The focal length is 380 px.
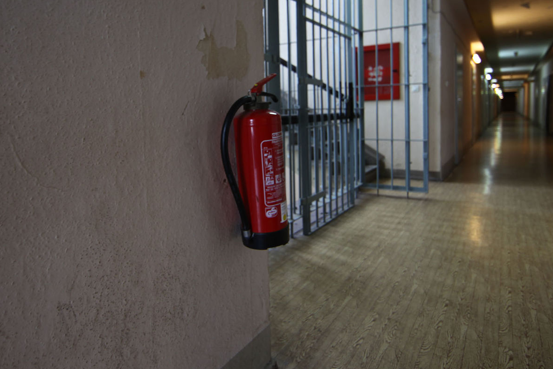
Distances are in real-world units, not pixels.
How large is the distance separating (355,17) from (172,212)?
5.57 m

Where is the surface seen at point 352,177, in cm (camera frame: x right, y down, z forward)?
(83, -10, 427)

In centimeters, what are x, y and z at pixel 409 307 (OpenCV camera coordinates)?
(74, 67, 229)

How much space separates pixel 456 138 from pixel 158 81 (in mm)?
7429

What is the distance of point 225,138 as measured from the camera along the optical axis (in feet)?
4.18

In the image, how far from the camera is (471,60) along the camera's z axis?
10258 mm

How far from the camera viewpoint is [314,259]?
9.72ft

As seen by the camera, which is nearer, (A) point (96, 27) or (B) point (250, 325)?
(A) point (96, 27)

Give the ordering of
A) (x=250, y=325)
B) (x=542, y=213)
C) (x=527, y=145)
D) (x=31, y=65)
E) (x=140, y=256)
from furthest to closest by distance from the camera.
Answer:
1. (x=527, y=145)
2. (x=542, y=213)
3. (x=250, y=325)
4. (x=140, y=256)
5. (x=31, y=65)

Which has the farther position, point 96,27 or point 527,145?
point 527,145

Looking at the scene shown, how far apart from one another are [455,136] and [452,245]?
187 inches

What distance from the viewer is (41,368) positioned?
91cm

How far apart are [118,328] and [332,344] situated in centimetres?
119

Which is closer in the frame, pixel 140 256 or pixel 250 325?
pixel 140 256

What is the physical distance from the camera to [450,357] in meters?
1.87

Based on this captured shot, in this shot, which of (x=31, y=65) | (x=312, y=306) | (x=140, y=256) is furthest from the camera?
(x=312, y=306)

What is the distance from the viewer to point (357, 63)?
472 cm

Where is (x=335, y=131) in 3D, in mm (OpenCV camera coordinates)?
(597, -574, 3927)

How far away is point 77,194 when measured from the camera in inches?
36.4

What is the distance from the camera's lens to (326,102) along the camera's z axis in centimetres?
598

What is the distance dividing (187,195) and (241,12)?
751 millimetres

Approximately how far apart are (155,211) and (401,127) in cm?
508

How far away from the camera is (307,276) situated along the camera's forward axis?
2.68 meters
